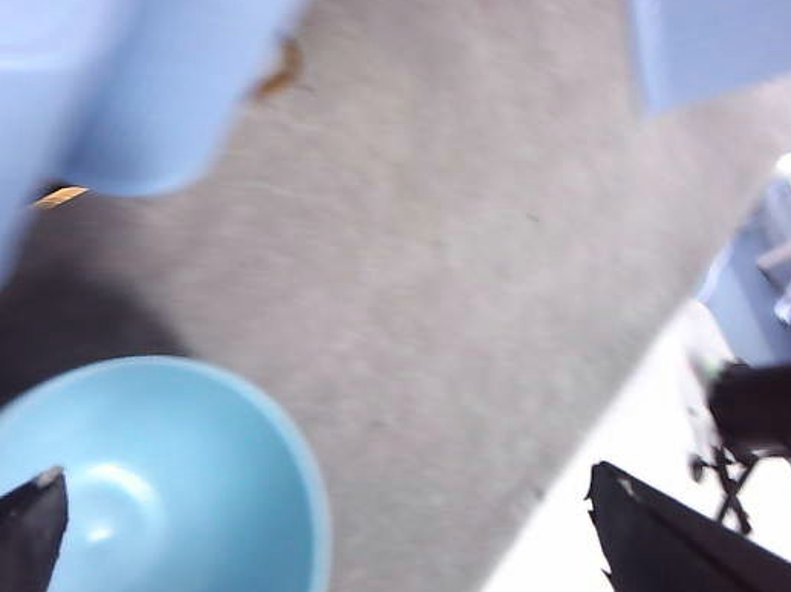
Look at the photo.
jaw tip to the bowl at column 173, row 540 distance (centimeters)	14.9
